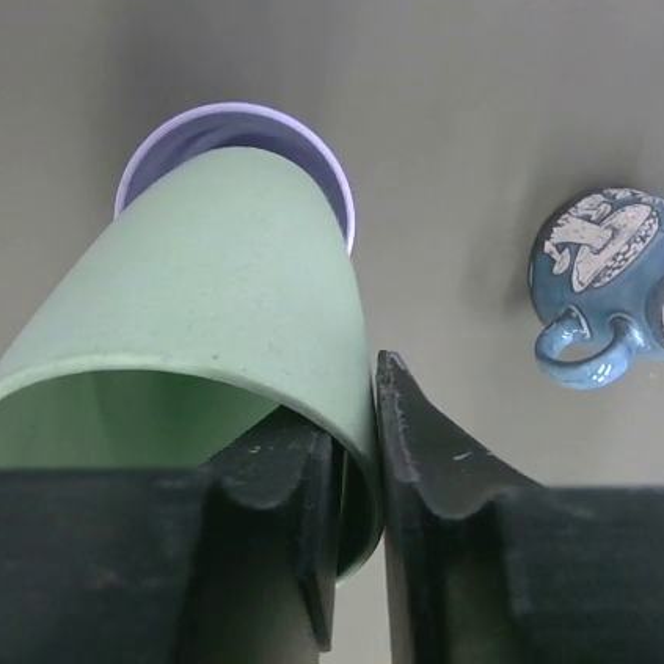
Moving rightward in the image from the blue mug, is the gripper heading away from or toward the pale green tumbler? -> Away from
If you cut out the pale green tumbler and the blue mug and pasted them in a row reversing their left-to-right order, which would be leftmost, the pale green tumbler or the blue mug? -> The blue mug
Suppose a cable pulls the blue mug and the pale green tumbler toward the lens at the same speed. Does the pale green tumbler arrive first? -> Yes
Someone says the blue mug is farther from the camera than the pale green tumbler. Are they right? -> Yes
